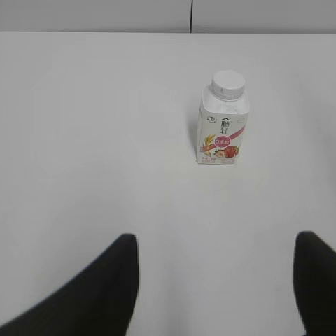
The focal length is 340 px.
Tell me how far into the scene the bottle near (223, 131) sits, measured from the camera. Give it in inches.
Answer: 16.5 in
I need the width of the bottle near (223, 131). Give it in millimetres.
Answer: 59 mm
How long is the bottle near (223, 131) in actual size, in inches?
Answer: 4.9 in
